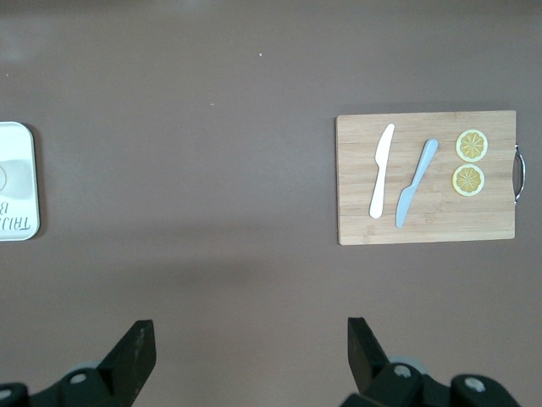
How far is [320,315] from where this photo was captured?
63.0cm

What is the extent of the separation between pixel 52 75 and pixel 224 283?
50.5cm

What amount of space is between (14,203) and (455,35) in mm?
884

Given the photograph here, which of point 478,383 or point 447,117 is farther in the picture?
point 447,117

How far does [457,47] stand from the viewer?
0.604m

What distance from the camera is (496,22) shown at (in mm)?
602

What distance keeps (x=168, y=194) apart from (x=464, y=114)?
0.571 m

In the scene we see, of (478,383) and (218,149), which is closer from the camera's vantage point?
(478,383)

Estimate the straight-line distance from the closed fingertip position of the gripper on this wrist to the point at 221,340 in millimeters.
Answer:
518

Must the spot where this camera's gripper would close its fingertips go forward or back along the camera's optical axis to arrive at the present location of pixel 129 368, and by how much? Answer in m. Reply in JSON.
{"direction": "back", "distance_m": 0.041}

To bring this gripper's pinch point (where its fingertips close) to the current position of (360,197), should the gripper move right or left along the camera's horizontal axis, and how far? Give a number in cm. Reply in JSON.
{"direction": "right", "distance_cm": 17.2}

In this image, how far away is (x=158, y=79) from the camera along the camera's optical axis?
1.986 ft

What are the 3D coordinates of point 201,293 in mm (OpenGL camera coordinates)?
(-136, -170, -627)

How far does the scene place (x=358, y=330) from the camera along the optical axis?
135 millimetres

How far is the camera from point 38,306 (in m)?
0.627

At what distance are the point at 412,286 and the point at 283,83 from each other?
0.456 metres

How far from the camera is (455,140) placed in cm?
60.2

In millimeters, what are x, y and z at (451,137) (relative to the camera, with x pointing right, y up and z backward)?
(330, 124, -602)

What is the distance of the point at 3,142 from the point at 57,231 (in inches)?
7.52

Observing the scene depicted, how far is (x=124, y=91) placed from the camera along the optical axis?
23.87 inches

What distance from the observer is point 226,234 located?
24.44 inches

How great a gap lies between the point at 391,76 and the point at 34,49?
66.4 centimetres

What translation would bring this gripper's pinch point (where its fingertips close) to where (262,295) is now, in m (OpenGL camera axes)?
(-0.010, -0.114, -0.464)

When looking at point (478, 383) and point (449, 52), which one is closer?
point (478, 383)

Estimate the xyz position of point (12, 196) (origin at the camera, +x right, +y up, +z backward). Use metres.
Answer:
(-0.493, 0.016, -0.613)
